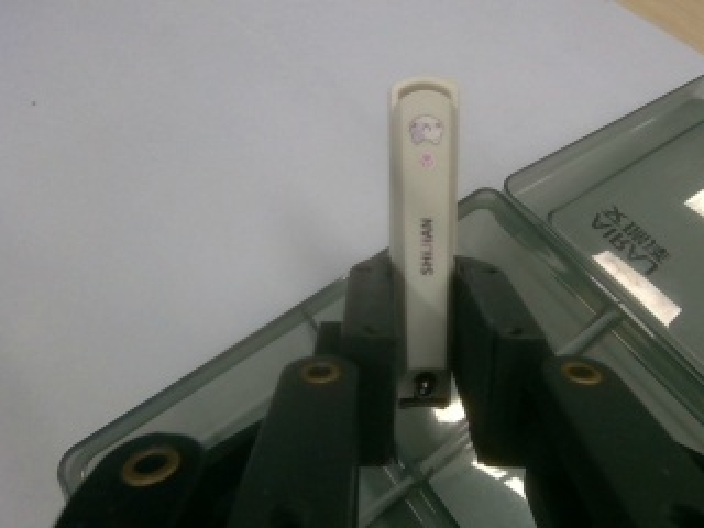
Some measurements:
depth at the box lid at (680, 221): 6.6 inches
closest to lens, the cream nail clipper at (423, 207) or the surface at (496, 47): the cream nail clipper at (423, 207)
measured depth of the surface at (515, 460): 2.9 inches
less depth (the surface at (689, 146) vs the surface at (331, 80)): the surface at (689, 146)
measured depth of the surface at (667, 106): 7.3 inches
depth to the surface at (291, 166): 7.9 inches
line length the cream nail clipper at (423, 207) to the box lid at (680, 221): 5.3 inches
